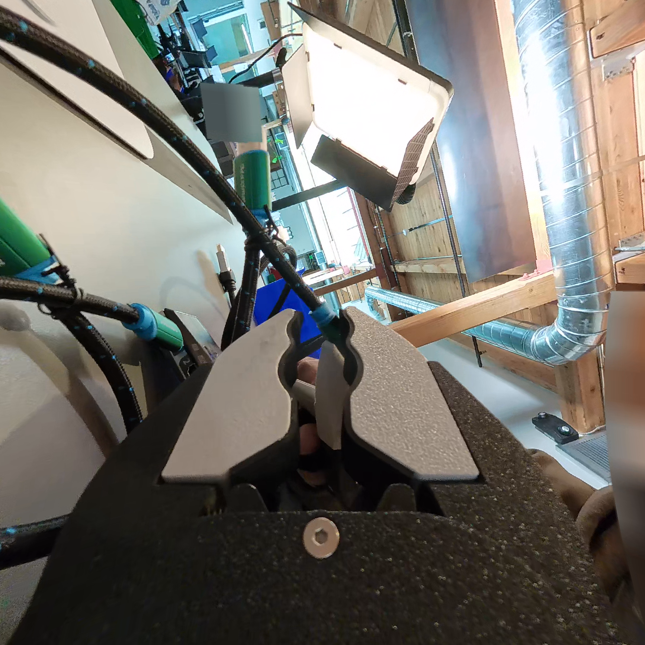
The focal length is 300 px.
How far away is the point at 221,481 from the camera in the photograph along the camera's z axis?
0.199 feet

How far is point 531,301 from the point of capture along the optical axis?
2.04 metres

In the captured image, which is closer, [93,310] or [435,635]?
[435,635]

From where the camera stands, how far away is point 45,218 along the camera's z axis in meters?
0.12

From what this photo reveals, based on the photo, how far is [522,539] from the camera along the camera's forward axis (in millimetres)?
51

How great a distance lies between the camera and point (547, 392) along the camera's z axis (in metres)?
2.88

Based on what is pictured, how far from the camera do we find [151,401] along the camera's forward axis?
0.15 metres

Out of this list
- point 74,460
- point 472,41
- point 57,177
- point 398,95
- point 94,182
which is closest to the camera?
point 74,460

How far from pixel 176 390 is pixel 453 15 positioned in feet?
9.09

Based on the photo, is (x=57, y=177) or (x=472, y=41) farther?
(x=472, y=41)

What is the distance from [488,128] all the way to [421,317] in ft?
4.33

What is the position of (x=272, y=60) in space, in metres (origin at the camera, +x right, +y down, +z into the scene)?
(-0.784, -4.162, 4.984)

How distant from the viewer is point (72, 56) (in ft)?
0.26

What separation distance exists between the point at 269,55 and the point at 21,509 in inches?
253.86

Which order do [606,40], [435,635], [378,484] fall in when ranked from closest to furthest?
[435,635]
[378,484]
[606,40]

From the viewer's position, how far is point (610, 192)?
1.94m

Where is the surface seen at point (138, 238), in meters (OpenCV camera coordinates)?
(-0.118, -0.053, 0.196)

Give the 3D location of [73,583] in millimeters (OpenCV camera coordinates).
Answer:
(-39, 42, 46)

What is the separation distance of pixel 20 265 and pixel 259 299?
1.312ft

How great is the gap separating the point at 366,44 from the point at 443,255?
470.9 cm

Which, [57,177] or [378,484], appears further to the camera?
[57,177]

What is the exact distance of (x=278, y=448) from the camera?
6.8cm

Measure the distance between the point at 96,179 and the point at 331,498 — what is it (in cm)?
24.0
